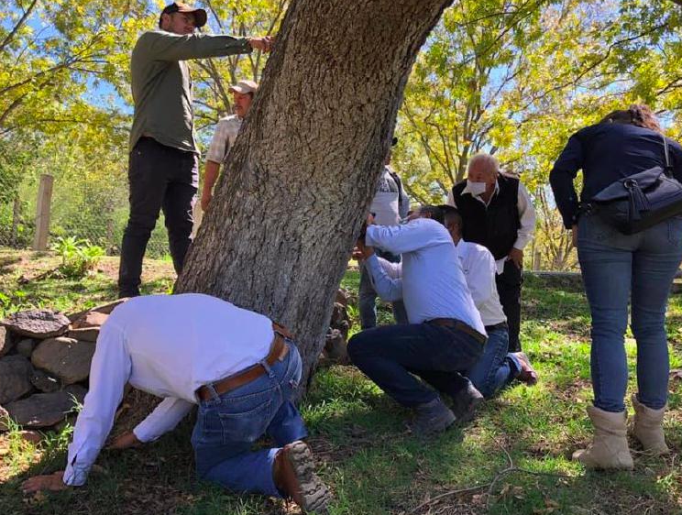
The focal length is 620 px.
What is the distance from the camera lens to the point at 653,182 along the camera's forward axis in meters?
3.18

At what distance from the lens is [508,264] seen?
4.97 metres

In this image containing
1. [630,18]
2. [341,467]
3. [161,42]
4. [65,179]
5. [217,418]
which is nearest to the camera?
[217,418]

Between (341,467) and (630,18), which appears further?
(630,18)

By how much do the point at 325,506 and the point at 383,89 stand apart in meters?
2.09

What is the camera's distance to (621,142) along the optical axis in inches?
130

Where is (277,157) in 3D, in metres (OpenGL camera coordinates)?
(-0.35, 0.55, -3.38)

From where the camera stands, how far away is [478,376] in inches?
165

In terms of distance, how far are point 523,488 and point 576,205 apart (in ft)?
4.92

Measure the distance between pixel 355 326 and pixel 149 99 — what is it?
2598 mm

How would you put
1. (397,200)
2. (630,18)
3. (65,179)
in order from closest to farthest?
1. (397,200)
2. (630,18)
3. (65,179)

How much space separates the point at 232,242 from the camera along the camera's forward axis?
346cm

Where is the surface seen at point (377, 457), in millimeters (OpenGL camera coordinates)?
(190, -1054, -3264)

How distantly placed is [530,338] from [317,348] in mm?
2882

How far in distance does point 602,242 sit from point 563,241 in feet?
70.3

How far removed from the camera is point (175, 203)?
4.50 meters

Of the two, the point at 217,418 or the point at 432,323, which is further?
the point at 432,323

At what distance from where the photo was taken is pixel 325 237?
3.53 m

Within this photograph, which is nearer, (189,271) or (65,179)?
(189,271)

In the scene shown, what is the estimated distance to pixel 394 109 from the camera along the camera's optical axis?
3.44 meters

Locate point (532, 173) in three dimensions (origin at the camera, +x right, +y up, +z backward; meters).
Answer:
(3.91, 1.72, -12.69)

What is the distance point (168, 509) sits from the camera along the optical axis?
277 centimetres

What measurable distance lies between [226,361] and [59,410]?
5.10 ft
